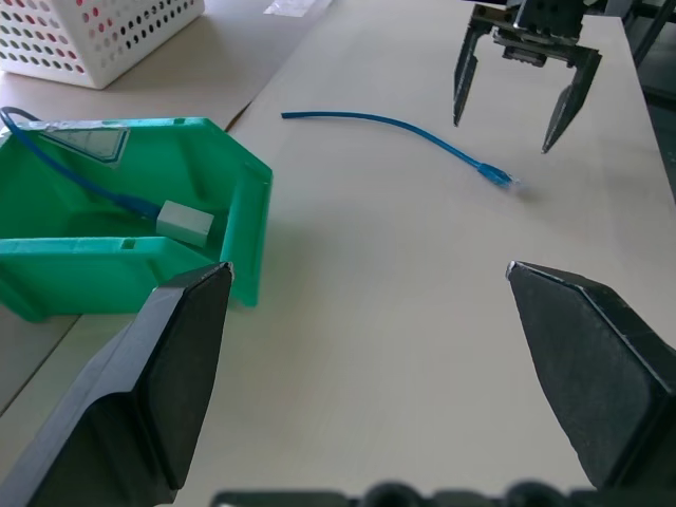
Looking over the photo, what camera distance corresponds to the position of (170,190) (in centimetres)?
30.0

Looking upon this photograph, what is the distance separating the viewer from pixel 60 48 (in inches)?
16.14

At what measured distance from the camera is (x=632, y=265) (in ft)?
0.899

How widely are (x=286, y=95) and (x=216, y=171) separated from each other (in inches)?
6.35

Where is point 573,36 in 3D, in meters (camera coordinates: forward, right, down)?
(0.275, 0.157, -0.147)

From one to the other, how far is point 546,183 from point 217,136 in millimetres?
251

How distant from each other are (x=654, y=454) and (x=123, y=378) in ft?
0.257

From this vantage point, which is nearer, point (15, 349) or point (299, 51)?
point (15, 349)

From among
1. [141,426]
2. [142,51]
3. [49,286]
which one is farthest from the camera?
[142,51]

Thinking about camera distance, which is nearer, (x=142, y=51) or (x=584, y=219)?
(x=584, y=219)

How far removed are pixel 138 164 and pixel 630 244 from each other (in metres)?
0.346

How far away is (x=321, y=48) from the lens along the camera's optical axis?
1.567 ft

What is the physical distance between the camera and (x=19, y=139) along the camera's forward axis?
26.4 cm

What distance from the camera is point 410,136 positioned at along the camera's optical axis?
0.368 meters

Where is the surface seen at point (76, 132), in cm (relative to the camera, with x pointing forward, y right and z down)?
(27.0, -17.4, -8.1)

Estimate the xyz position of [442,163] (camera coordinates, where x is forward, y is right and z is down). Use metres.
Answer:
(0.344, 0.085, -0.076)

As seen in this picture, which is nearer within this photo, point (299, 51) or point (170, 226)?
point (170, 226)

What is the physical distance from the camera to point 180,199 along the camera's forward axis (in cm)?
30.4

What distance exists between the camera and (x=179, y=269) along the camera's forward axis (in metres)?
0.229

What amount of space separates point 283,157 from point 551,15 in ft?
0.710

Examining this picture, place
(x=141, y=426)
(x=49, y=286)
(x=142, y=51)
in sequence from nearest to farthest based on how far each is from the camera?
1. (x=141, y=426)
2. (x=49, y=286)
3. (x=142, y=51)

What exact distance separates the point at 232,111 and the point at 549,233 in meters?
0.298

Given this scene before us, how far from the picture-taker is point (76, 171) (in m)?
0.290
